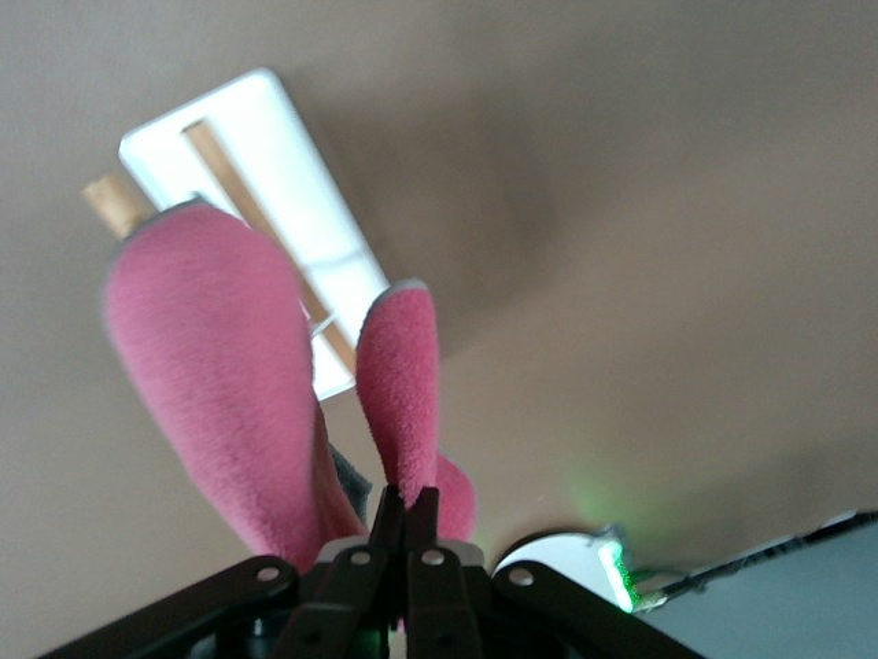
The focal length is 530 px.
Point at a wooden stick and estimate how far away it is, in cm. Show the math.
Location: (107, 195)
Endpoints: (100, 217), (129, 190)
Span in pixels = √((129 - 100)² + (217 - 190)²) = 40 px
Real span ≈ 1.7 cm
Depth = focal length × real span / span in pixels = 530 × 1.7 / 40 = 22.5 cm
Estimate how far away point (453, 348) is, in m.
0.461
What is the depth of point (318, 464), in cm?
18.6
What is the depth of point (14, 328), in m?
0.382
